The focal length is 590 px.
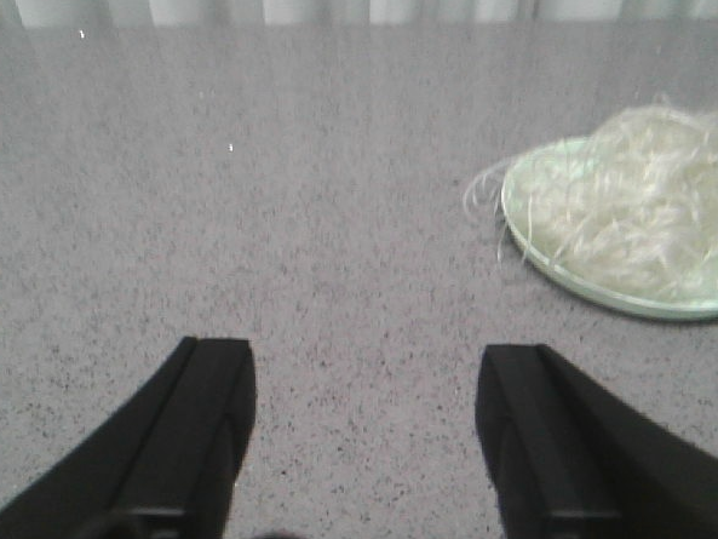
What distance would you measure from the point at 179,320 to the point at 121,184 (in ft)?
0.533

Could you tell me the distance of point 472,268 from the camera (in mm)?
389

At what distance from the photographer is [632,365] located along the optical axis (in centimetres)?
32.9

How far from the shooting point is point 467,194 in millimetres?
449

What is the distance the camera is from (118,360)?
34.1cm

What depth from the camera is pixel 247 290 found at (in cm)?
37.9

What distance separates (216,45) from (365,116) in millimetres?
241

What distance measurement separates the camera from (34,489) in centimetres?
7.4

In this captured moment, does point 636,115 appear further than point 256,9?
No

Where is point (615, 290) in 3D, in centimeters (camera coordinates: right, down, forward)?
(14.3, 1.1, 33.0)

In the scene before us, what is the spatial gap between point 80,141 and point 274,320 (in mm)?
283

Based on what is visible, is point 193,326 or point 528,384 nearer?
point 528,384

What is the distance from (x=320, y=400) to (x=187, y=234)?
0.172 metres

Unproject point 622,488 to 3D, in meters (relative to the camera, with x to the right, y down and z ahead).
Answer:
(0.034, 0.028, 0.077)

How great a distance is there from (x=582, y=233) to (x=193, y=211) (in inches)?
10.70

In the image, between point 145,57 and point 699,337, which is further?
point 145,57

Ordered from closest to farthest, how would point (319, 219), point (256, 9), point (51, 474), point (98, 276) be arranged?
1. point (51, 474)
2. point (98, 276)
3. point (319, 219)
4. point (256, 9)

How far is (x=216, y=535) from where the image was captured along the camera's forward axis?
0.089m

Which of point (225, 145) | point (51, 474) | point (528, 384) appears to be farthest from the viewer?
point (225, 145)

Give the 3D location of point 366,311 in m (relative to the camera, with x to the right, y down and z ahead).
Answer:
(0.004, 0.026, 0.363)

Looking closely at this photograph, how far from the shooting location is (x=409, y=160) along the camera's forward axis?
0.486 metres

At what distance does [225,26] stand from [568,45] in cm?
40.4

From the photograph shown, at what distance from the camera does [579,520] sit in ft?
0.247
